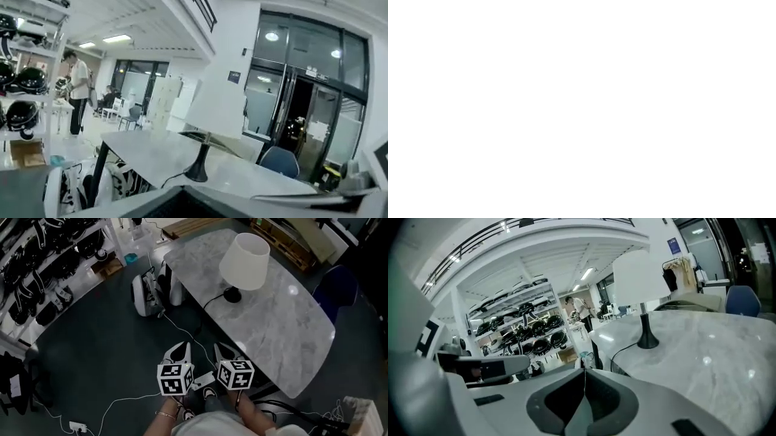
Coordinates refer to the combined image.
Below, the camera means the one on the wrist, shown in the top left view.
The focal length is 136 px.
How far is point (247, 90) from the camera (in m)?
3.36
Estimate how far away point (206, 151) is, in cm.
49.3
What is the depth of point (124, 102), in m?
4.35
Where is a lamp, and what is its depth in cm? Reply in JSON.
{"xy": [216, 106], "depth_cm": 40.0}
